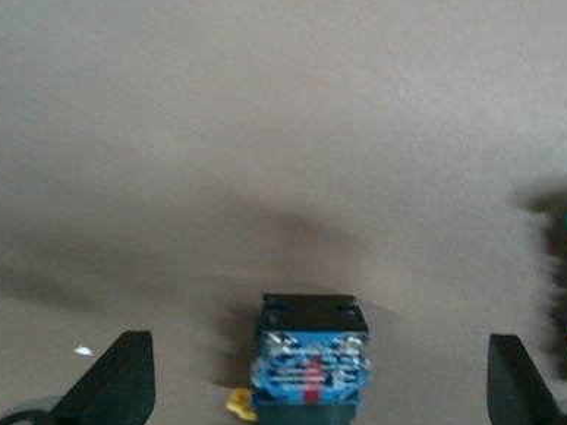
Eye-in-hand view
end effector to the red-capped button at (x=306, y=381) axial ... 0.9 cm
